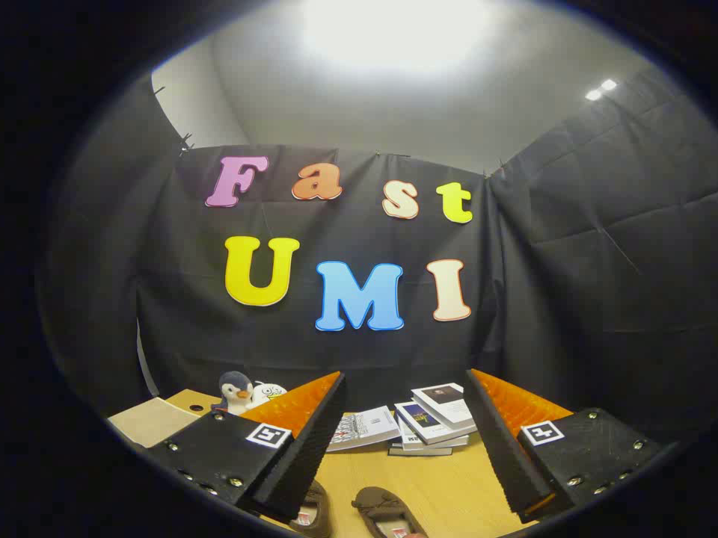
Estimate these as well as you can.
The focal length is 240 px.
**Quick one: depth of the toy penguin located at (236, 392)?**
518 millimetres

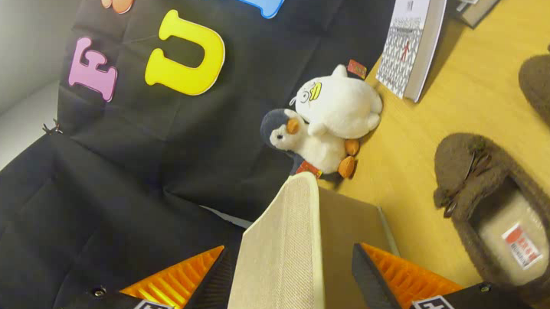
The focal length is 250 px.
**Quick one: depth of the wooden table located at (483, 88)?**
243 millimetres

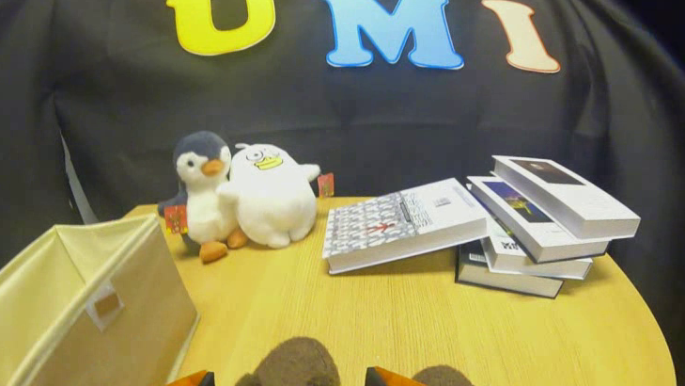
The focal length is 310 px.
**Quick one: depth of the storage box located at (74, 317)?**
141 millimetres

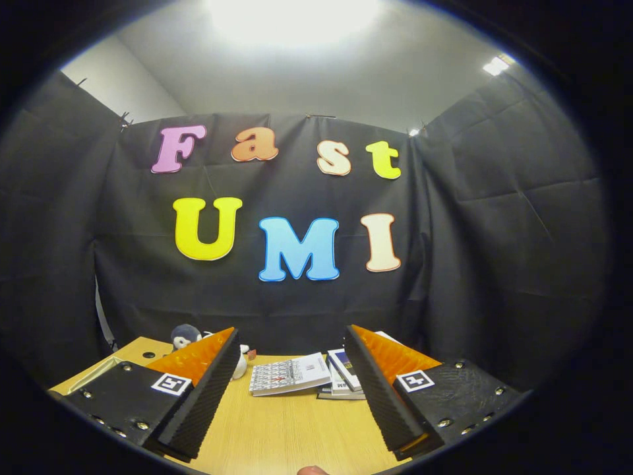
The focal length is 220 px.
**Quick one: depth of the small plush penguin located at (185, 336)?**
478 millimetres

